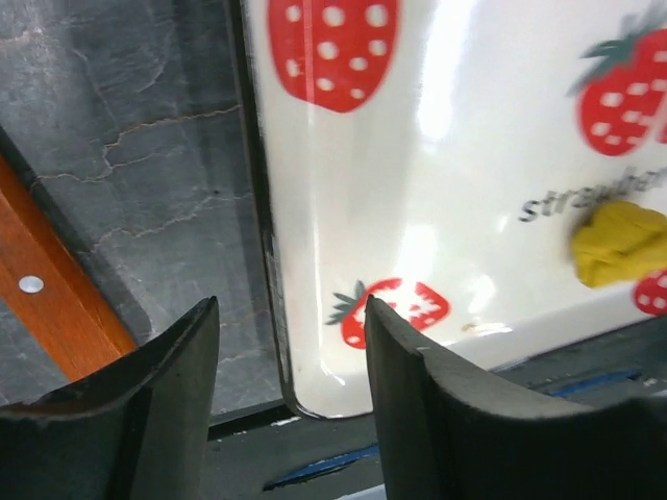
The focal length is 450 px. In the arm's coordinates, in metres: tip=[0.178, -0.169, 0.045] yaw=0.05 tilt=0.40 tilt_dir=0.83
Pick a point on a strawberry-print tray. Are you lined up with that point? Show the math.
Strawberry-print tray: at (465, 117)
Where the gripper would land: (270, 256)
Offset right in the picture ≈ 0.075 m
Offset up in the picture ≈ 0.046 m
Picture right, in the arm's axes = (cos(yaw), sin(yaw)) = (cos(0.05), sin(0.05)) = (0.999, 0.050)
Picture up, in the arm's axes = (-sin(yaw), cos(yaw)) = (-0.050, 0.999)
Move = offset right * picture right + offset up * picture up = 0.075 * (0.999, 0.050) + 0.046 * (-0.050, 0.999) = (0.073, 0.050) m
Goal = tip + move = (0.178, -0.169) + (0.073, 0.050) = (0.251, -0.119) m
Length of the move = sqrt(0.073^2 + 0.050^2) = 0.088 m
Lined up (within 0.02 m)? 0.088 >= 0.02, so no
